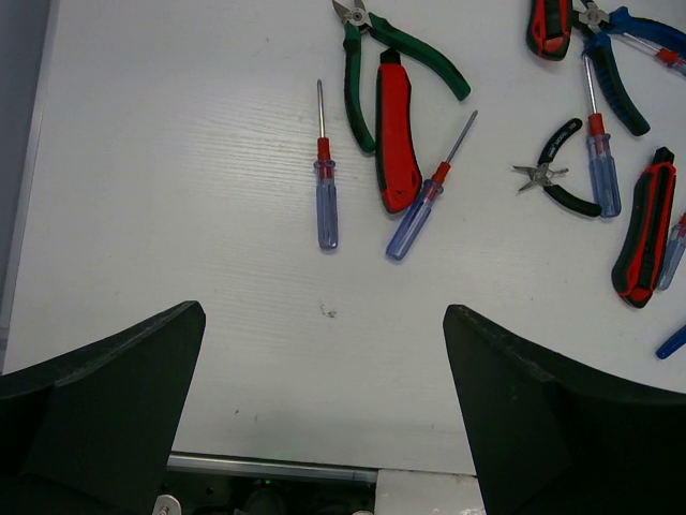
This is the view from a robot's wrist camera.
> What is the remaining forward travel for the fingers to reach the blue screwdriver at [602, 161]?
Approx. 25.2 cm.
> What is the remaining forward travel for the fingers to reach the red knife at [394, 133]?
Approx. 25.1 cm.
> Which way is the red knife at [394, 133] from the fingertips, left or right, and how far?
Right 5.6 cm.
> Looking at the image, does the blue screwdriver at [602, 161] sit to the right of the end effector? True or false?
True.
